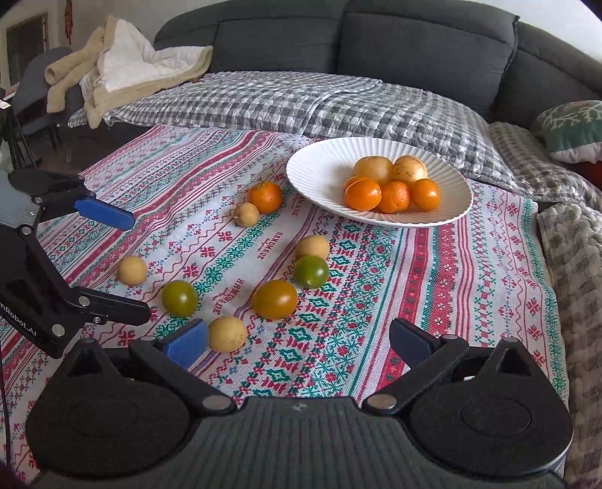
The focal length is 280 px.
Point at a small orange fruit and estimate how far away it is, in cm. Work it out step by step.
Position in the image: (264, 196)
Opposite edges: (251, 203), (281, 191)
Size in pixels = sqrt((281 - 251)^2 + (203 - 191)^2) = 32 px
Physical size: about 3.4 cm
Distance = focal length * physical size / size in pixels = 280 * 3.4 / 32 = 29.8 cm
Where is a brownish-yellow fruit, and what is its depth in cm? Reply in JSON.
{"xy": [377, 169], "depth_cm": 29.5}
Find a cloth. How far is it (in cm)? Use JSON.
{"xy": [469, 277], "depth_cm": 21.4}
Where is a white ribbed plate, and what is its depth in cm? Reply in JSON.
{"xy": [318, 170], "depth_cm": 32.9}
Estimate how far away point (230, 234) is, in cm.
28.2
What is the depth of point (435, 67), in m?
0.635
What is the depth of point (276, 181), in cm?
33.9
